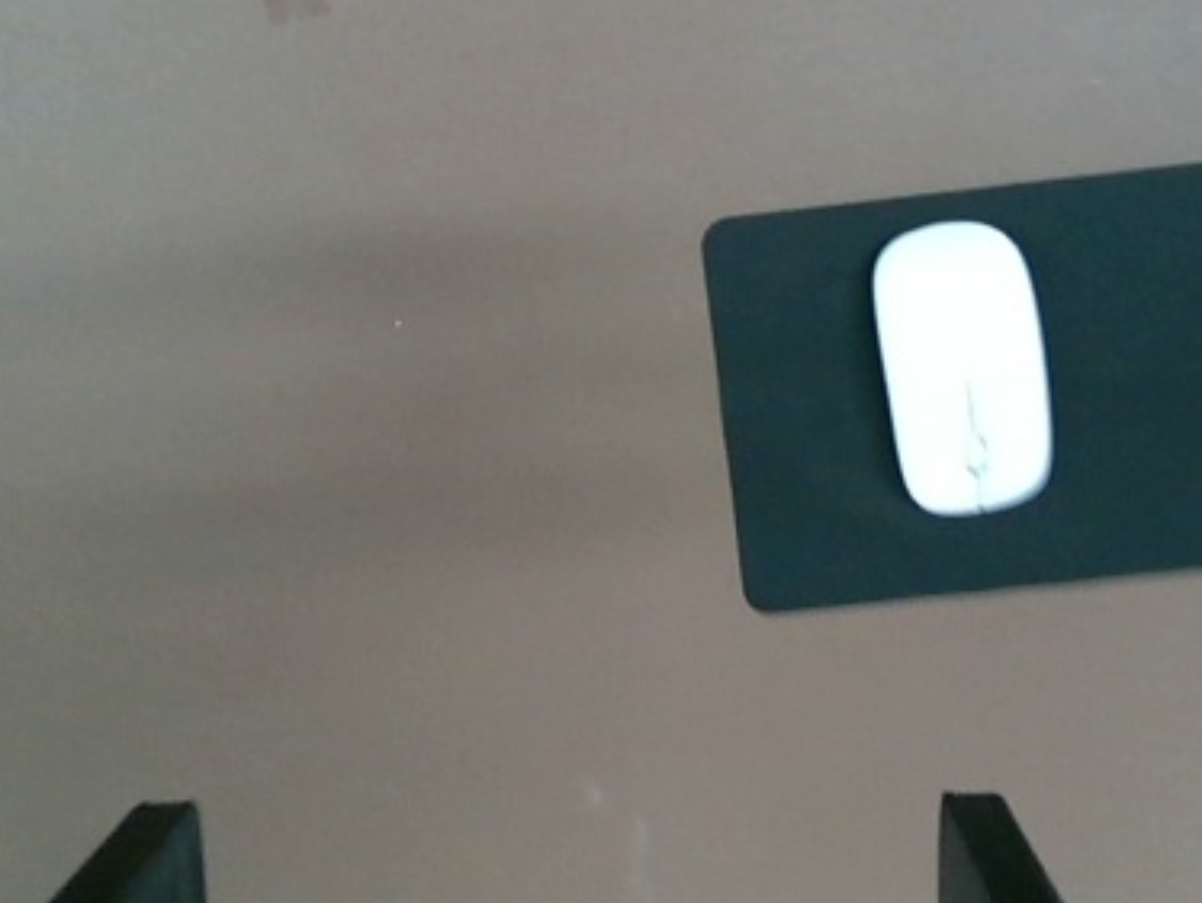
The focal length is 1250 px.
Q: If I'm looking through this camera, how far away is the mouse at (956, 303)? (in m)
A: around 0.465 metres
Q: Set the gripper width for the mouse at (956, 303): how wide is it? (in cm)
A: around 6.0 centimetres
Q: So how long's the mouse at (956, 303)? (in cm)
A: around 11.6 centimetres
